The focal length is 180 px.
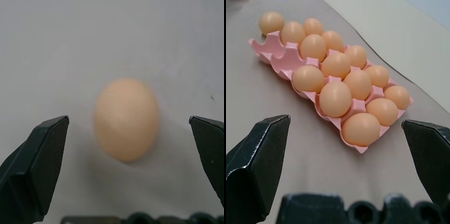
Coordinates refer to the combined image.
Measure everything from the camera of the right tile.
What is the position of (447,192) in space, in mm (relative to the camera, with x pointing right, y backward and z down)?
(40, -68, 29)

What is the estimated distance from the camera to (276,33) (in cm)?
28.8

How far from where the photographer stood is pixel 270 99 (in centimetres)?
24.7

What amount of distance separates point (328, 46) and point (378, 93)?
111 millimetres

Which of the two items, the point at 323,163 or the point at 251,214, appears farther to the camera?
the point at 323,163

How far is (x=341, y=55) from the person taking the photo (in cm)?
26.2

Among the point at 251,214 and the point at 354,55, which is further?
the point at 354,55

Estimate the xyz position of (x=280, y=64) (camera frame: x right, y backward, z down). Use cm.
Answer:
(-8.4, -26.9, -7.0)

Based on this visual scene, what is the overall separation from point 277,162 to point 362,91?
18.4 cm

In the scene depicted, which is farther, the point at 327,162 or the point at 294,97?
the point at 294,97

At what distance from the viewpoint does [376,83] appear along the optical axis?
0.888 ft

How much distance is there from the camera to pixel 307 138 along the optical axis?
0.226m

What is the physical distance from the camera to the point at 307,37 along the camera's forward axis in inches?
10.93

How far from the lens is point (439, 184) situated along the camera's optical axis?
0.073m

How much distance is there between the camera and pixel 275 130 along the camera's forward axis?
7.7 centimetres

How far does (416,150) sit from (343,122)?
0.139 metres

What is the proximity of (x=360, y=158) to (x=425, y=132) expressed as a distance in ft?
0.506
